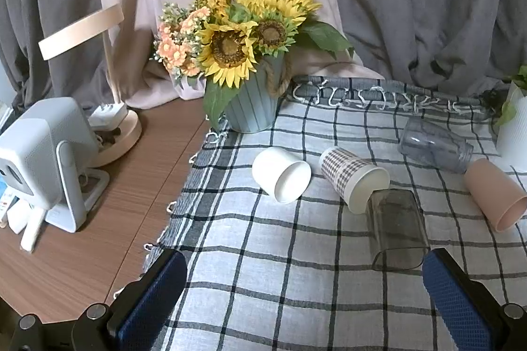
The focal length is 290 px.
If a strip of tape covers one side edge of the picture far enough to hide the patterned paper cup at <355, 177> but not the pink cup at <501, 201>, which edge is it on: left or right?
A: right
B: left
B
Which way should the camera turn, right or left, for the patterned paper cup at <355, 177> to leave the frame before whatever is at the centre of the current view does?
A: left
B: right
A
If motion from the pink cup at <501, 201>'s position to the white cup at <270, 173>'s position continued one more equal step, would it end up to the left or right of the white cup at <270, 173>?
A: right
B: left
B
